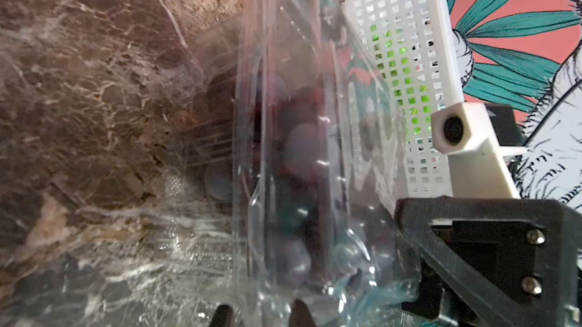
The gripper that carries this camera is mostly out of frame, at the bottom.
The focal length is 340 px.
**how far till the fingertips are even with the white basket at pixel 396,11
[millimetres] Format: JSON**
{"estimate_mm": 316}

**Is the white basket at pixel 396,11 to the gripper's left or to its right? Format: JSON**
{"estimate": "right"}

